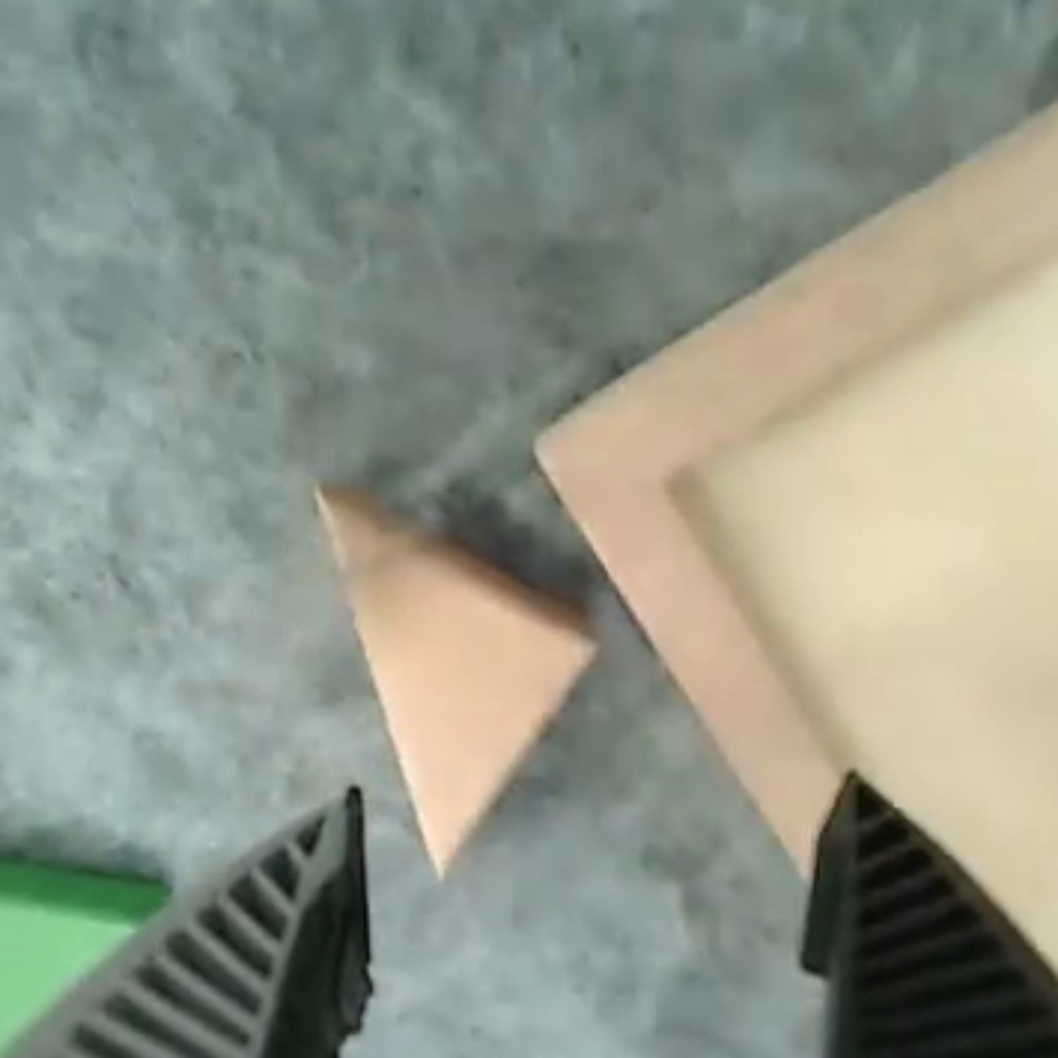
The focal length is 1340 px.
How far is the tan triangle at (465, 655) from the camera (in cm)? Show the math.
Real size ≈ 2.4 cm
Endpoints: (372, 685), (583, 619)
Apparent size = sqrt((583 - 372)^2 + (685 - 619)^2) = 221 px
Depth = focal length * real size / apparent size = 1340 * 2.4 / 221 = 14.6 cm
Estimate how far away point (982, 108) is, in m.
0.132
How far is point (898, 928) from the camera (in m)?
0.104
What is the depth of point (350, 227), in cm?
13.7
